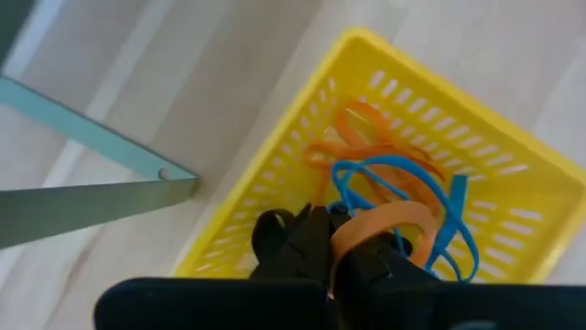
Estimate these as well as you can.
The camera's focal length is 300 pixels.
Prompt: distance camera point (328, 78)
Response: 4.9 inches

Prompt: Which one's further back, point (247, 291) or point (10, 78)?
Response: point (10, 78)

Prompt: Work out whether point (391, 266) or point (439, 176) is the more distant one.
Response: point (439, 176)

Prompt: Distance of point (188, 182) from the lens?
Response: 6.4 inches

